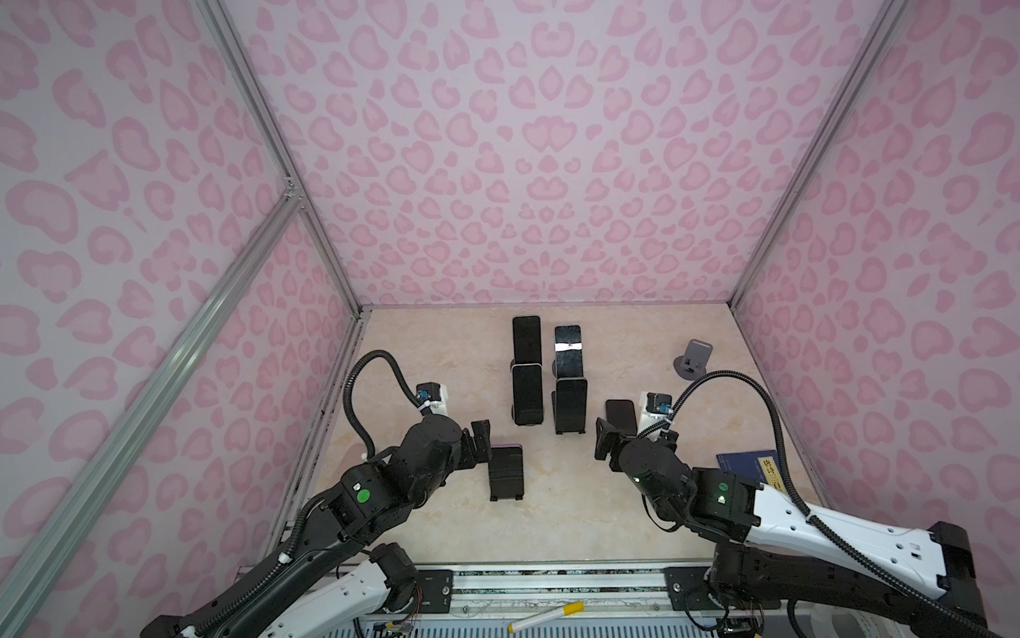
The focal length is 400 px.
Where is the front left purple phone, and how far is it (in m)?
(504, 467), 0.804 m
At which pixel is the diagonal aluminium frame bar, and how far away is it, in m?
(288, 203), 0.892 m
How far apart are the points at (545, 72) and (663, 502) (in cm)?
81.6
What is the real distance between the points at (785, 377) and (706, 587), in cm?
59.4
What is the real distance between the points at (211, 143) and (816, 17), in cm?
112.9
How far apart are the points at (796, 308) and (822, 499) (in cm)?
45.7
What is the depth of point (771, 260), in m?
1.100
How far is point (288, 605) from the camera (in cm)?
44.7
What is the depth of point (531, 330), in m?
0.991
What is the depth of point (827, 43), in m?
0.762
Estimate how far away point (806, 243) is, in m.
0.964
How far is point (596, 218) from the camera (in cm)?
104.3
